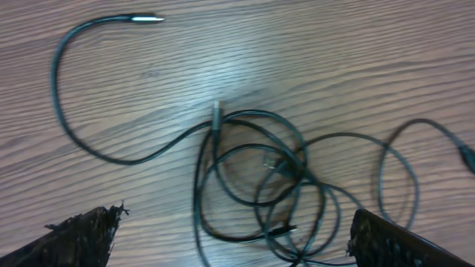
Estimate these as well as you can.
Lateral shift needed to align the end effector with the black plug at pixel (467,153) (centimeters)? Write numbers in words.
Right by twenty-seven centimetres.
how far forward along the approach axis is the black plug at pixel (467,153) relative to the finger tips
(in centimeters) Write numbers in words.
Seventeen centimetres.
